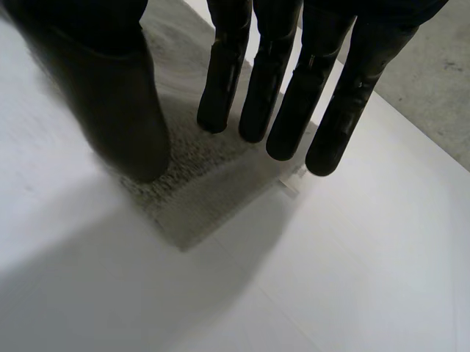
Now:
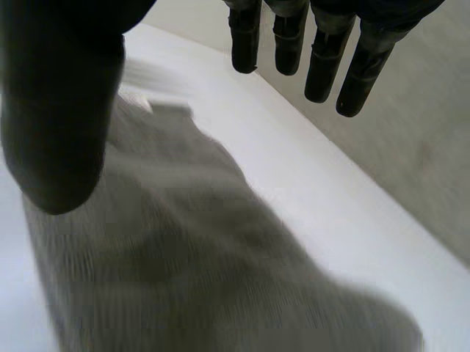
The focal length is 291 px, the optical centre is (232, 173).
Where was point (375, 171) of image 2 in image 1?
out of view
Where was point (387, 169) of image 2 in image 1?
out of view
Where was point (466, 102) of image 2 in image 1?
out of view
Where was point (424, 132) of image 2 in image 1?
out of view
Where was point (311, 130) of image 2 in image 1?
out of view
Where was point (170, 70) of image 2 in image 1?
out of view
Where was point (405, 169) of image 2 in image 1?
out of view
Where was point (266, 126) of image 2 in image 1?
out of view
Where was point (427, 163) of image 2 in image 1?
out of view
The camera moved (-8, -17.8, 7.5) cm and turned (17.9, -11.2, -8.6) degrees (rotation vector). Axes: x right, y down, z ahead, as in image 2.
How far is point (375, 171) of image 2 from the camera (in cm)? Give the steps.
In image 1: out of view, so can't triangulate
Depth ≈ 61.2 cm
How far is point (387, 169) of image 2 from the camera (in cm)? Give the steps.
In image 1: out of view, so can't triangulate
Depth ≈ 59.6 cm
